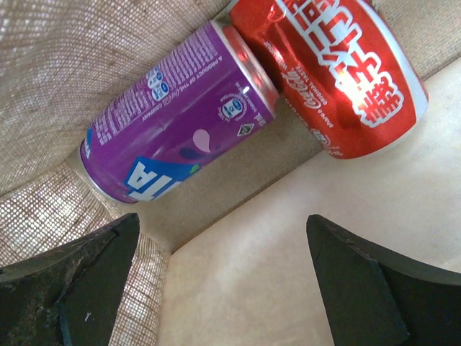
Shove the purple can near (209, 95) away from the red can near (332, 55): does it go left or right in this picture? left
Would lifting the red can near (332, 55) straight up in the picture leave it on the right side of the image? yes
